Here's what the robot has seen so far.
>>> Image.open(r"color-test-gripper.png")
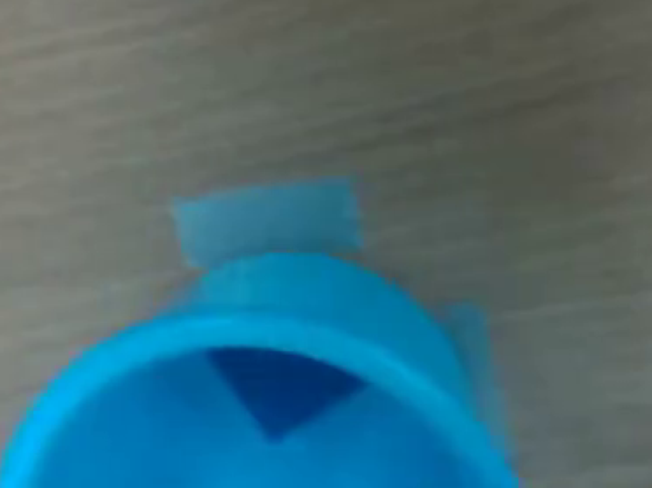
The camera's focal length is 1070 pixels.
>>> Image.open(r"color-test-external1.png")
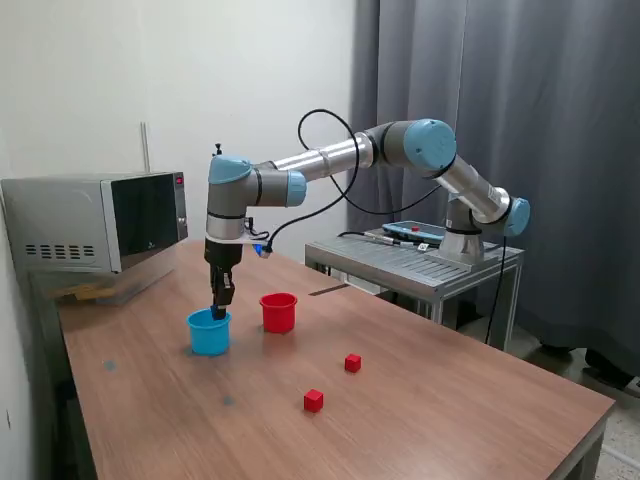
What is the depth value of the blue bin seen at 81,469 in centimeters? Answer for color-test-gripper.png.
21.9 cm

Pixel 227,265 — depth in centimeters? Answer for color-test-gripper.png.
25.5 cm

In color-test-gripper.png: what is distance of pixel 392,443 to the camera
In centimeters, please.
26.2 cm

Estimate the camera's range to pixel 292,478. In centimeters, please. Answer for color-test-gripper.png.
26.8 cm

